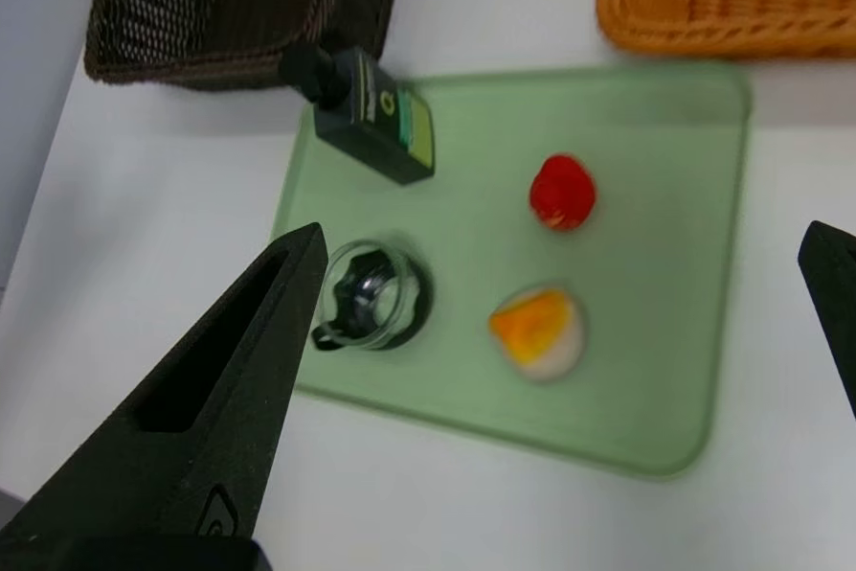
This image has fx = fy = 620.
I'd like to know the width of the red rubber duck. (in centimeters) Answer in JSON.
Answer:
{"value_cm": 4.3}
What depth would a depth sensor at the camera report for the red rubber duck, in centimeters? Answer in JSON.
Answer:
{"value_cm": 40.6}
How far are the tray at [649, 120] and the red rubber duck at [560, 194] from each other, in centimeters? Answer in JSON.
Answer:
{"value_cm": 8.8}
